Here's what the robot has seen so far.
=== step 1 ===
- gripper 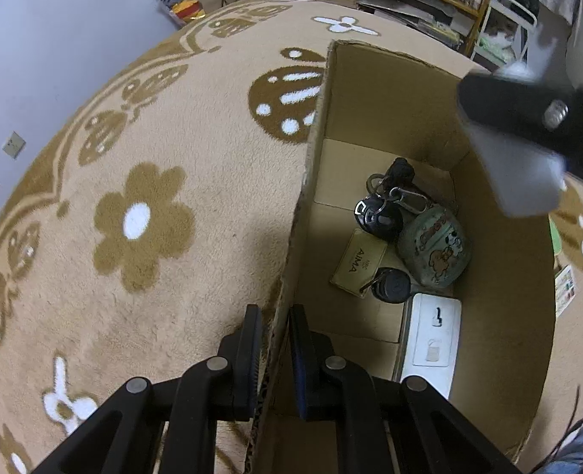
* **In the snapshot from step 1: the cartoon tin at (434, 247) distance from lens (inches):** 7
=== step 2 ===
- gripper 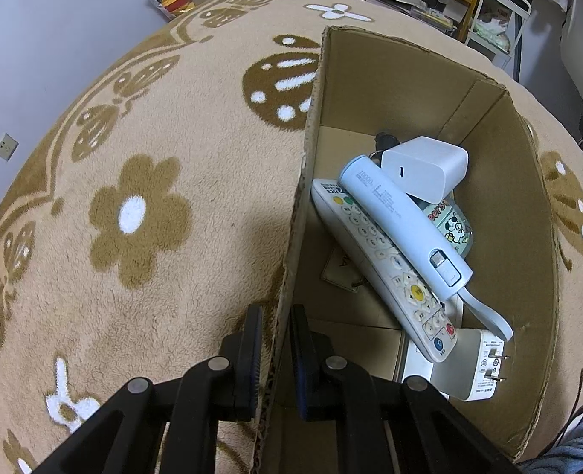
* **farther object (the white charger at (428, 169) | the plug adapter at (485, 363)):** white charger
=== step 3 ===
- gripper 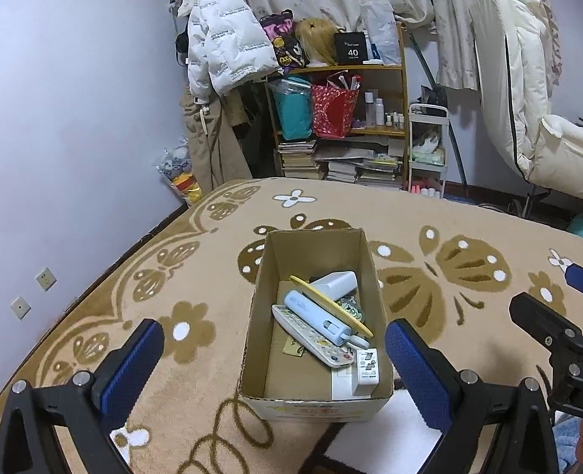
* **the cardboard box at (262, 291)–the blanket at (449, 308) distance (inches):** 12
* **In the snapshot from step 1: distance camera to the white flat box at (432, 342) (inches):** 6
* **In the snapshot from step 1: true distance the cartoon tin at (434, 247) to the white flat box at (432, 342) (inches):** 3
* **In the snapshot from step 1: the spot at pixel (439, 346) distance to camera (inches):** 6
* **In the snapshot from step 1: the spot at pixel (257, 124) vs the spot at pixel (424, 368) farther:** spot at pixel (257, 124)
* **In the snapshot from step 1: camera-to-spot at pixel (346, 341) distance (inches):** 7
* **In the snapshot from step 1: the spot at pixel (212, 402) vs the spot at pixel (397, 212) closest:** spot at pixel (212, 402)
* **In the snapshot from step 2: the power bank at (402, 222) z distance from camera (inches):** 6
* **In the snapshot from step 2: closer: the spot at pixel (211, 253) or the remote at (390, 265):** remote at (390, 265)
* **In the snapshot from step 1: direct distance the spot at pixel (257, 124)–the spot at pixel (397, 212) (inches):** 6
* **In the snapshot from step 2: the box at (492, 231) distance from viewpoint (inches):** 6
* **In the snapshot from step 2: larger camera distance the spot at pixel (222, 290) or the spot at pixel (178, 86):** spot at pixel (178, 86)
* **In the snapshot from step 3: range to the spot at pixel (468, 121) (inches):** 43
